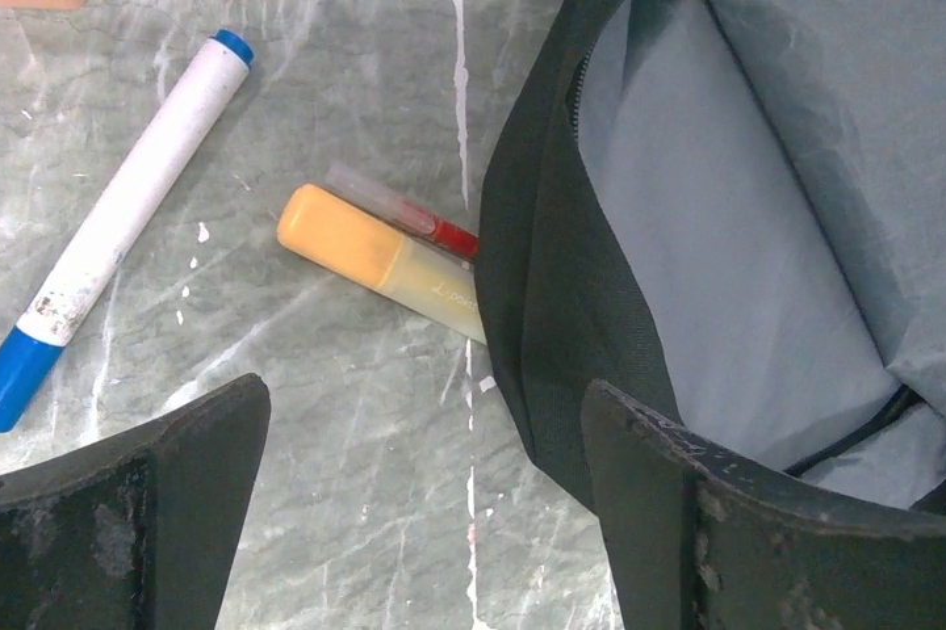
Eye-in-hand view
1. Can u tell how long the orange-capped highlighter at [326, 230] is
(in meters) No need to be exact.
Around 0.08 m
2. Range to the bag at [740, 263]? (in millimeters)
Around 263 mm
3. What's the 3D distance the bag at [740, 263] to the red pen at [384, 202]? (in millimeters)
Around 169 mm
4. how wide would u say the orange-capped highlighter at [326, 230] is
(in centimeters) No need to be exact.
Around 2 cm
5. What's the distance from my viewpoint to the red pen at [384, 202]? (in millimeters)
Around 213 mm
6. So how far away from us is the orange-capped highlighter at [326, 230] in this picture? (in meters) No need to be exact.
Around 0.19 m
